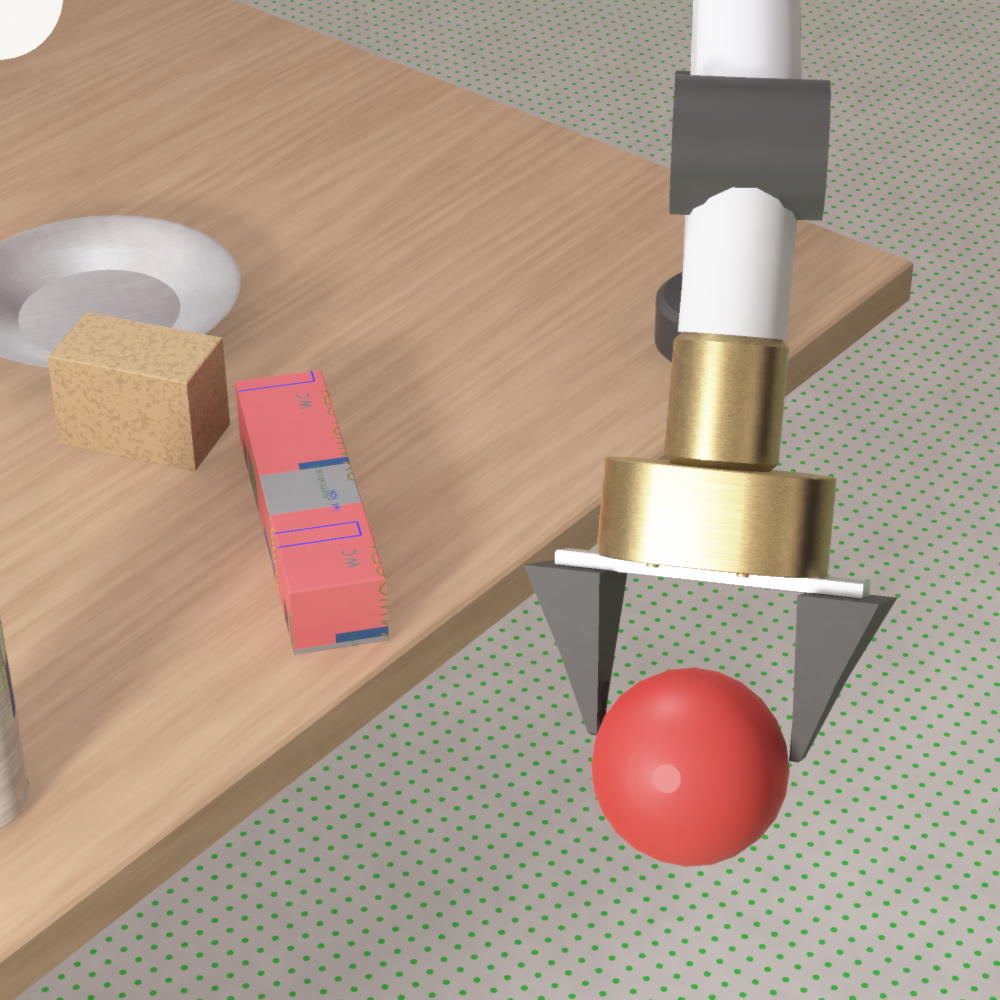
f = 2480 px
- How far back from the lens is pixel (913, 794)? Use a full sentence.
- From the viewpoint of this photo, pixel (913, 794) is 2.07 m away.
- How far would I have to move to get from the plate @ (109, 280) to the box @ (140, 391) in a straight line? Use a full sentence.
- The Euclidean distance from the plate @ (109, 280) to the box @ (140, 391) measures 0.19 m.
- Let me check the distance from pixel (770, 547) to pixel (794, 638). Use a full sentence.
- The distance of pixel (770, 547) from pixel (794, 638) is about 1.35 m.
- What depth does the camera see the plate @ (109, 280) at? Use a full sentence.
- The plate @ (109, 280) has a depth from the camera of 1.48 m.
